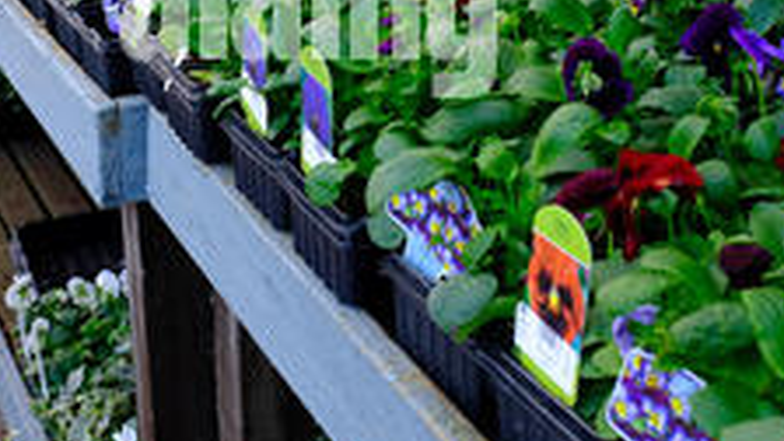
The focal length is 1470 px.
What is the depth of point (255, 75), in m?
1.467
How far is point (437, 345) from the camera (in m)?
1.172
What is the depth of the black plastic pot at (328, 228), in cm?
128.6
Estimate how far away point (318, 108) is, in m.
1.320
